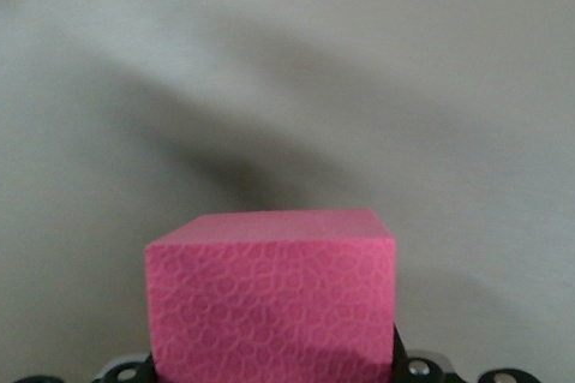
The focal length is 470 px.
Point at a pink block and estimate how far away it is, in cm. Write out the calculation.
Position in the image: (271, 303)
Opposite edges: (150, 324), (393, 324)
Apparent size = 393 − 150 = 243 px
Actual size ≈ 5.9 cm
Distance = focal length × actual size / apparent size = 470 × 5.9 / 243 = 11.4 cm
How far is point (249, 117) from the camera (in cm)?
30.6
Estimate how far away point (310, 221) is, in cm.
14.5
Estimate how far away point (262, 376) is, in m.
0.112
